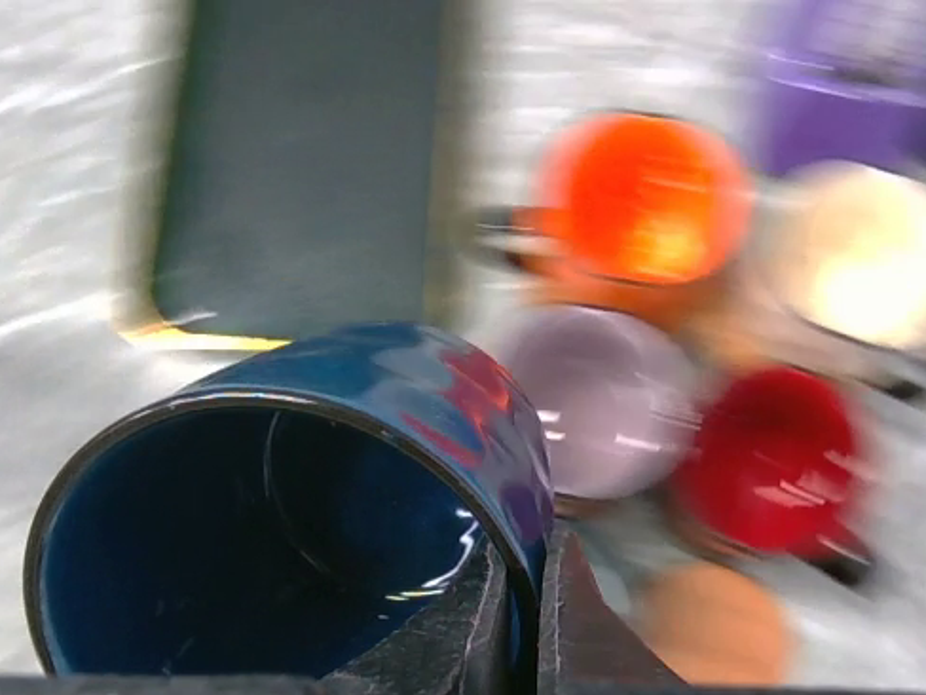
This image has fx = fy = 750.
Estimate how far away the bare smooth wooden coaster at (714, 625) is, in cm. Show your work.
Actual size ≈ 8.0 cm
Opposite edges: (640, 624), (788, 624)
Apparent size = 788 − 640 = 148 px
Depth = focal length × actual size ÷ apparent size = 750 × 8.0 ÷ 148 = 40.5 cm
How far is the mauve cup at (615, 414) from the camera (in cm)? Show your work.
Actual size ≈ 8.8 cm
Opposite edges: (571, 307), (645, 486)
Apparent size = √((645 − 571)² + (486 − 307)²) = 194 px
Depth = focal length × actual size ÷ apparent size = 750 × 8.8 ÷ 194 = 34.0 cm
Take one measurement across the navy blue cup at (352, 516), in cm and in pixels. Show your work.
Actual size ≈ 8.2 cm
Opposite edges: (59, 473), (545, 545)
Apparent size = √((545 − 59)² + (545 − 473)²) = 491 px
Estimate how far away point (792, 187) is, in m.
0.448
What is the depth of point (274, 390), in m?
0.115
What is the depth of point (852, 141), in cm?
41.0
